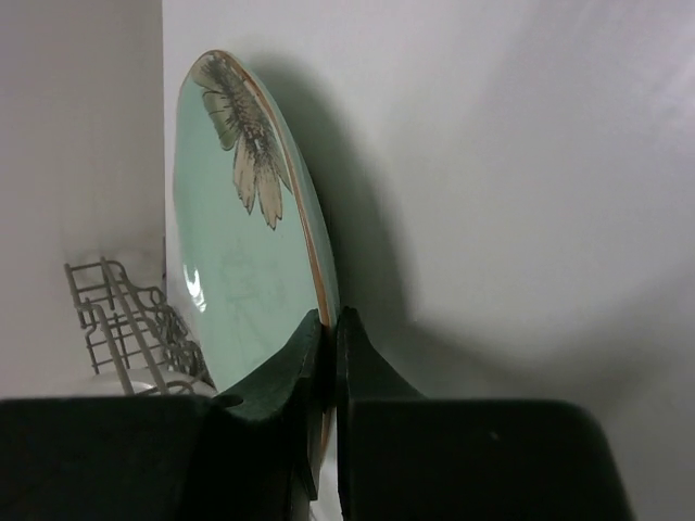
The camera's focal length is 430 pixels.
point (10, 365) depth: 55.2 centimetres
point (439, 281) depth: 12.6 centimetres
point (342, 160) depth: 15.3 centimetres
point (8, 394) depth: 59.7 centimetres
